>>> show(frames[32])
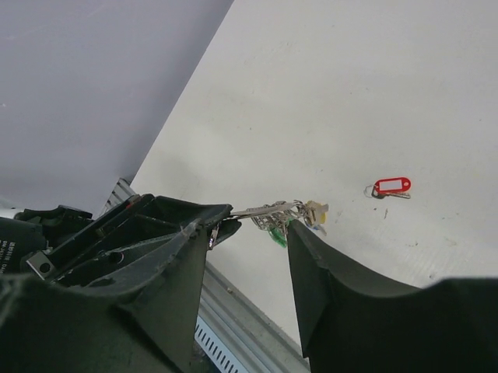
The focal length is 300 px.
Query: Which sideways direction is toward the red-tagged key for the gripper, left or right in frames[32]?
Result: right
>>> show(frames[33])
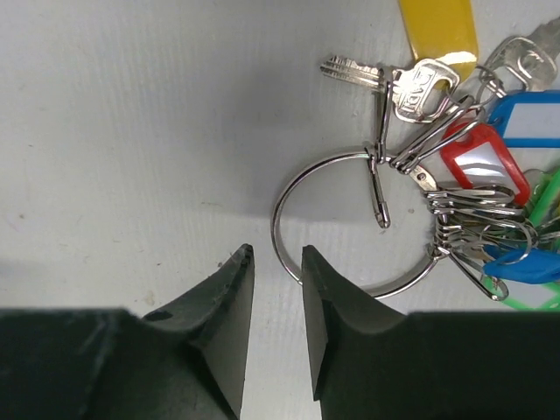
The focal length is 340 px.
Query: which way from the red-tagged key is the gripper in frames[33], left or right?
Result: left
